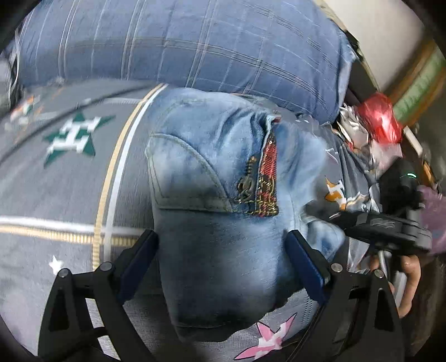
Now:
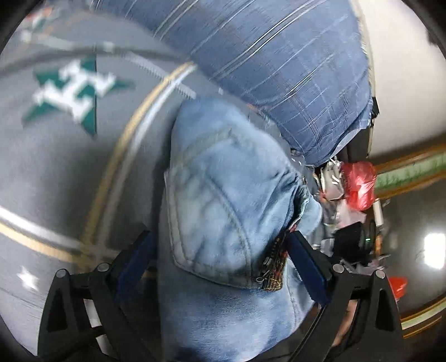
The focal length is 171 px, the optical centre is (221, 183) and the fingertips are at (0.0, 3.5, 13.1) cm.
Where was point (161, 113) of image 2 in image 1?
[141, 125]
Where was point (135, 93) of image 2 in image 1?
[117, 121]
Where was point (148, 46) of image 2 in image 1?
[119, 88]
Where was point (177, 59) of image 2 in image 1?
[147, 86]
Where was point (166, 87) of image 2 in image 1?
[141, 108]
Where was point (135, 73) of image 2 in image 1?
[114, 109]
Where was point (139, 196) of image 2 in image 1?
[136, 184]
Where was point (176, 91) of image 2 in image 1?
[149, 106]
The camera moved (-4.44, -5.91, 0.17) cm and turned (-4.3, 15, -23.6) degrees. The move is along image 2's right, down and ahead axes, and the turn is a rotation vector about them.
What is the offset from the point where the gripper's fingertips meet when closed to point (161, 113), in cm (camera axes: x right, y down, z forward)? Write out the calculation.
Same point in image 1: (141, 125)
Lens distortion: too large to triangulate
Estimated depth ≈ 15.9 cm
Right of the camera ≈ -6.2 cm
Down from the camera ≈ -7.2 cm
From the fingertips = (right, down, depth) - fingertips = (-6.2, -7.2, 15.9) - (0.0, 3.5, 13.1) = (-6.2, -10.7, 2.8) cm
Is that point where the fingertips would close? no
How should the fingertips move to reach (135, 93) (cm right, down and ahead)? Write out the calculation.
Same point in image 1: (117, 121)
Lens distortion: too large to triangulate
Estimated depth ≈ 13.9 cm
Right of the camera ≈ -8.6 cm
Down from the camera ≈ -9.0 cm
From the fingertips = (right, down, depth) - fingertips = (-8.6, -9.0, 13.9) - (0.0, 3.5, 13.1) = (-8.6, -12.5, 0.8) cm
Is that point where the fingertips would close? no
